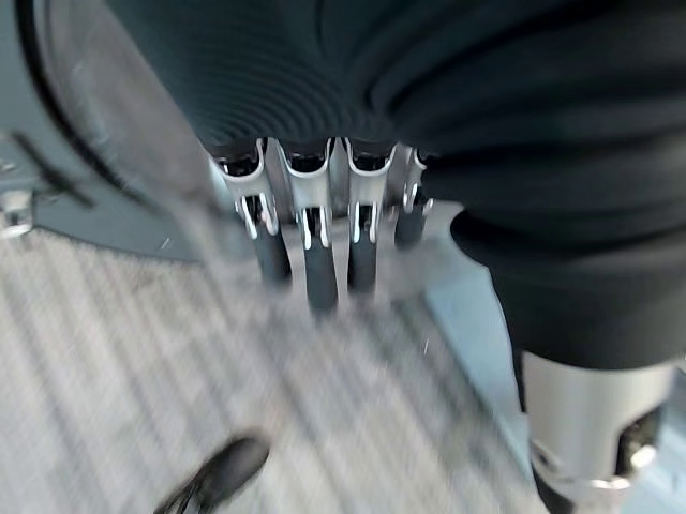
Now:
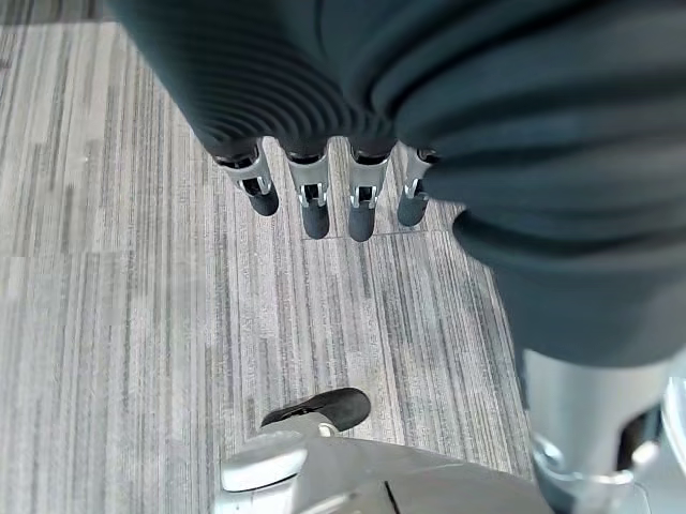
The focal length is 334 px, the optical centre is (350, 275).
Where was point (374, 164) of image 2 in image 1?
on the gripper
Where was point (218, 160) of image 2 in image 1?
on the gripper
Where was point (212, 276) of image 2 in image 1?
[28, 375]
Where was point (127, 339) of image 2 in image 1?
out of view
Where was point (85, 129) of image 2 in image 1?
out of view
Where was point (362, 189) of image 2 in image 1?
on the gripper
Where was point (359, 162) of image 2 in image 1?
on the gripper
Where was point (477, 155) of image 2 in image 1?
on the gripper
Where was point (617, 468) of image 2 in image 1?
on the gripper
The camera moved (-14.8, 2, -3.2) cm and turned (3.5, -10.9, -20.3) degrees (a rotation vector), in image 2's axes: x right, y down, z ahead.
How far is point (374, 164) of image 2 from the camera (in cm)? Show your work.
Match in image 1: it moves with the camera, so can't triangulate
Depth by eye ≈ 13.9 cm
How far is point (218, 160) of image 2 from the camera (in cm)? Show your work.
Match in image 1: it moves with the camera, so can't triangulate
Depth by eye ≈ 12.1 cm
